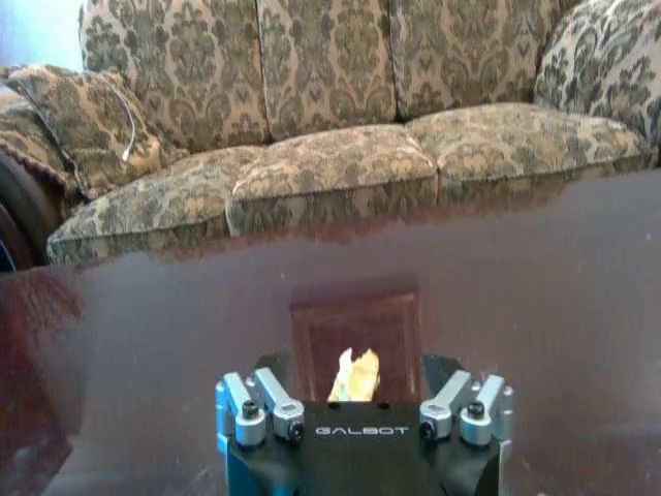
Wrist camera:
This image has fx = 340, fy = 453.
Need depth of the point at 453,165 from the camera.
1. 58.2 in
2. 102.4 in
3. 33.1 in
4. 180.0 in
3. 33.1 in
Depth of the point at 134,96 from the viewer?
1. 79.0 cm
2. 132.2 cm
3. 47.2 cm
2. 132.2 cm
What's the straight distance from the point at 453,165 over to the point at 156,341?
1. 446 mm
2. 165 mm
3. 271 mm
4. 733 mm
4. 733 mm
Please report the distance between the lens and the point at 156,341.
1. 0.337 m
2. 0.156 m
1. 0.337 m
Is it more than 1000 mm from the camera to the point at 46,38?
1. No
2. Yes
2. Yes
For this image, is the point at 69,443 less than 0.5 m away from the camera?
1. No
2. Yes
2. Yes
